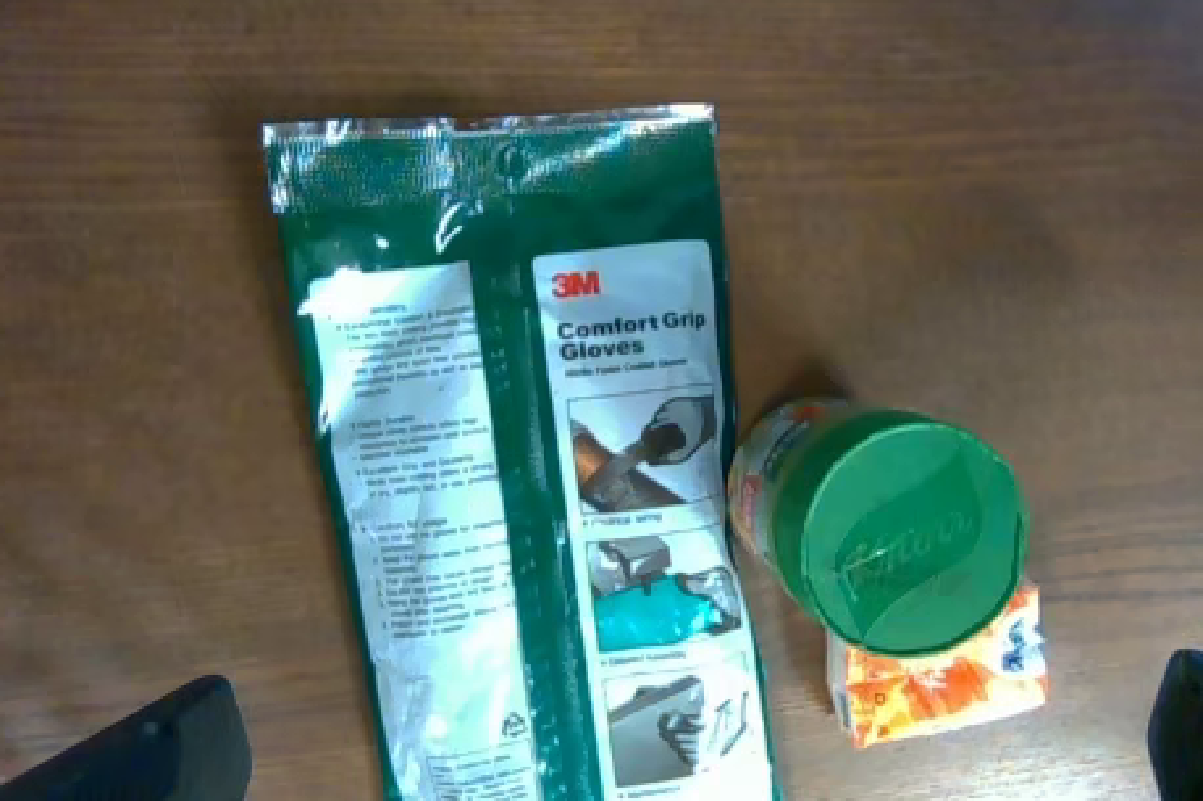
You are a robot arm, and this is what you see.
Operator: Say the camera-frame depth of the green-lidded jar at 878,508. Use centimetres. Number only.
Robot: 22.5
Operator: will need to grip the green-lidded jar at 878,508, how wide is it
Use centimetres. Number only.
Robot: 8.8
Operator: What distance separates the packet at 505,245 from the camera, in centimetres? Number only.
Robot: 27.2
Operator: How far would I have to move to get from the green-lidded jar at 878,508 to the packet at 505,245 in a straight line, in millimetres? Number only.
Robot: 141
